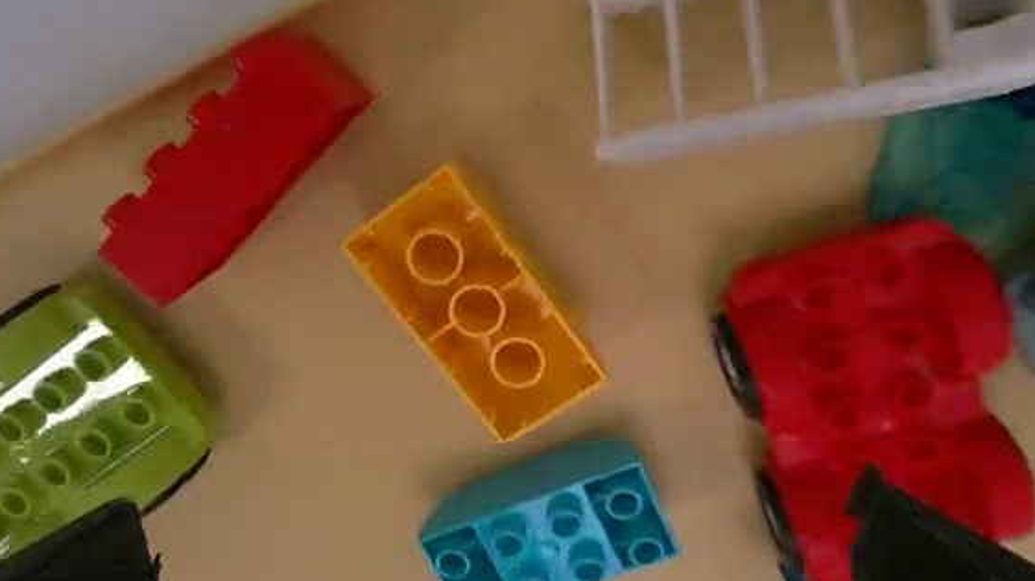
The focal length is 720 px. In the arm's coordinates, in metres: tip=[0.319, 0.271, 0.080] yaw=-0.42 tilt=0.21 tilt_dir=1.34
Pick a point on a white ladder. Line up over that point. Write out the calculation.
White ladder: pixel (999, 65)
Spot straight below the gripper: (513, 329)
Offset right in the picture ≈ 0.087 m
Offset up in the picture ≈ 0.061 m
Picture right, in the arm's axes = (cos(yaw), sin(yaw)) = (cos(-0.42), sin(-0.42)) = (0.913, -0.408)
Picture up, in the arm's axes = (-sin(yaw), cos(yaw)) = (0.408, 0.913)
Move = offset right × picture right + offset up × picture up = 0.087 × (0.913, -0.408) + 0.061 × (0.408, 0.913) = (0.104, 0.020) m
New position = tip + move = (0.319, 0.271) + (0.104, 0.020) = (0.423, 0.291) m
Distance to move = √(0.104² + 0.020²) = 0.106 m
Lined up already (within 0.02 m)? 0.106 ≥ 0.02, so no
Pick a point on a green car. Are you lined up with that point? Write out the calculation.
Green car: pixel (47, 430)
Spot straight below the gripper: (513, 329)
Offset right in the picture ≈ -0.121 m
Offset up in the picture ≈ -0.028 m
Picture right, in the arm's axes = (cos(yaw), sin(yaw)) = (cos(-0.42), sin(-0.42)) = (0.913, -0.408)
Picture up, in the arm's axes = (-sin(yaw), cos(yaw)) = (0.408, 0.913)
Move = offset right × picture right + offset up × picture up = -0.121 × (0.913, -0.408) + (-0.028) × (0.408, 0.913) = (-0.122, 0.024) m
New position = tip + move = (0.319, 0.271) + (-0.122, 0.024) = (0.197, 0.295) m
Distance to move = √((-0.122)² + 0.024²) = 0.124 m
Lined up (within 0.02 m)? 0.124 ≥ 0.02, so no
